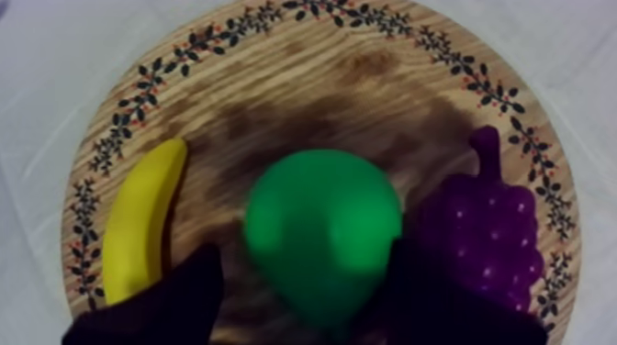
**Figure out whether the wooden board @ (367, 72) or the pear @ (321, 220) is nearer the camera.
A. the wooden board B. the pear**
B. the pear

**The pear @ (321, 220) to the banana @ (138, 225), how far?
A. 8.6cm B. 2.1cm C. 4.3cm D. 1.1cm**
A. 8.6cm

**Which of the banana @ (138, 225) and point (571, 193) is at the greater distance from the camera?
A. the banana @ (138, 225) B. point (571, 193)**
B. point (571, 193)

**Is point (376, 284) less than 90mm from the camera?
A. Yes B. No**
B. No

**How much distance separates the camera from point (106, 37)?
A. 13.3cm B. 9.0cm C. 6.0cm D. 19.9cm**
D. 19.9cm

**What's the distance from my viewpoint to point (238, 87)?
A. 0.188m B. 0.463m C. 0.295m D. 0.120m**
A. 0.188m

